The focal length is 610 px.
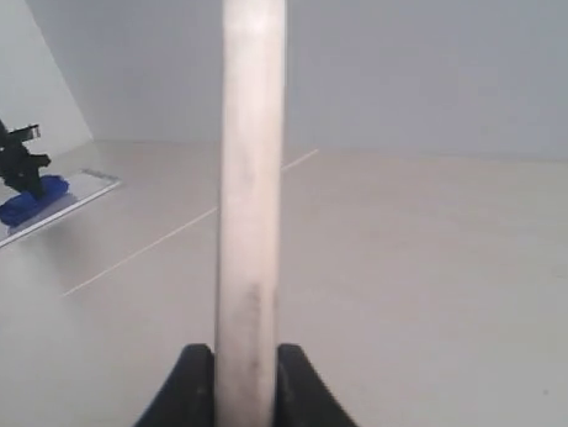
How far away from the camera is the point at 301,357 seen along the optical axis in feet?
0.360

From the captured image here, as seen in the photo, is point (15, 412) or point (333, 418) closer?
point (333, 418)

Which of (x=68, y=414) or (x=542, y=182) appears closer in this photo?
(x=68, y=414)

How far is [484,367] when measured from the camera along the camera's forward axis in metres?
0.332

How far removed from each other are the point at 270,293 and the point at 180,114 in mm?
1148

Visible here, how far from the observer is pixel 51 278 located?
76.4 centimetres

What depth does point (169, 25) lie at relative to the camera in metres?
1.052

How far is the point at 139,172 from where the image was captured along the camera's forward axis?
1.151 m

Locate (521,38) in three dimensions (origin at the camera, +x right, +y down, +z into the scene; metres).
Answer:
(0.187, -0.138, 0.501)

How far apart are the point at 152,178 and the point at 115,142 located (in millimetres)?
665

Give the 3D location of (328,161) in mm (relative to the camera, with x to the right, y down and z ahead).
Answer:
(55, -65, 761)

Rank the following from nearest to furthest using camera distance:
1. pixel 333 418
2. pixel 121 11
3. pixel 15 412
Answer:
pixel 333 418 < pixel 15 412 < pixel 121 11

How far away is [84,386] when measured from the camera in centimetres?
47.0

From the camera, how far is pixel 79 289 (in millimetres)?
682

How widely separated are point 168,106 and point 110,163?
0.243 metres

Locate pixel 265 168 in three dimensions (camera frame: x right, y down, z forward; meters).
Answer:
(-0.003, -0.007, 0.090)

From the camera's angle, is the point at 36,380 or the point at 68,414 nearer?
the point at 68,414

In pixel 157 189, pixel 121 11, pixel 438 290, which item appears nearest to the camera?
pixel 438 290

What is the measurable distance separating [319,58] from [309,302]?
1.218 ft

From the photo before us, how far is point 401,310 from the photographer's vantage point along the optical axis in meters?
0.408

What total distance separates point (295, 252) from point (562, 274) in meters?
0.232

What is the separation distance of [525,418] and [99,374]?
1.057 feet

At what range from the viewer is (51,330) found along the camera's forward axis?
1.980ft
